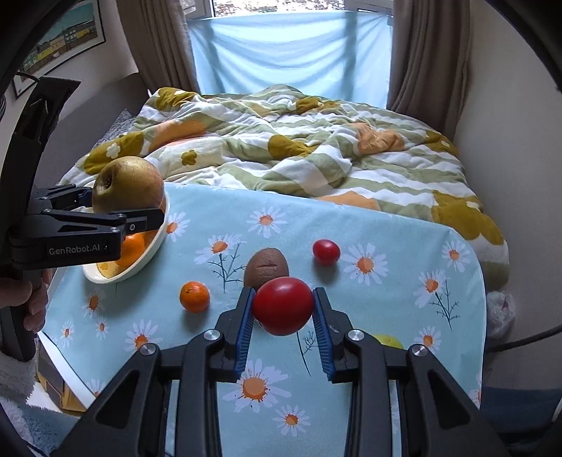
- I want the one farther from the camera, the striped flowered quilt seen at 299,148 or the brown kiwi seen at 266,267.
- the striped flowered quilt
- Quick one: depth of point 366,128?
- 698 millimetres
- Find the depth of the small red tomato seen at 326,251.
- 244 millimetres
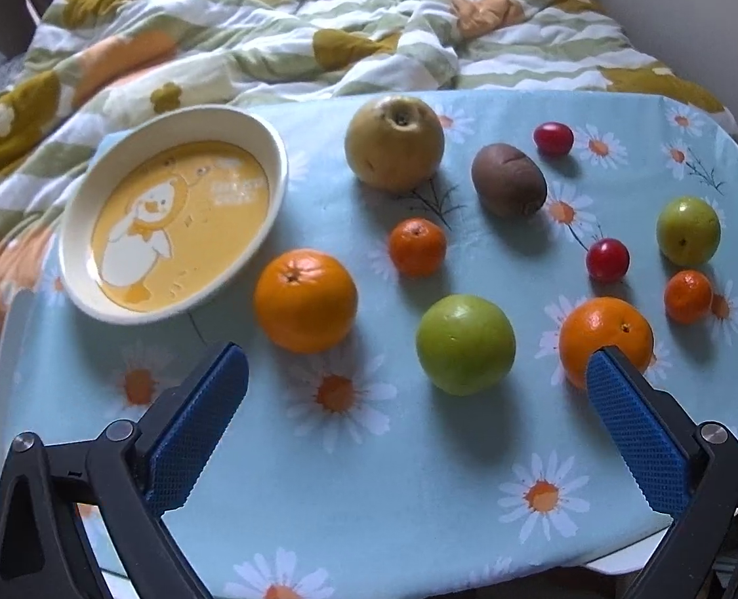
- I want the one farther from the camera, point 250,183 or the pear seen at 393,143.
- point 250,183
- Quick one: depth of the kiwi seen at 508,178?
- 250 millimetres
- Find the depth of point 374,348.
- 240 millimetres
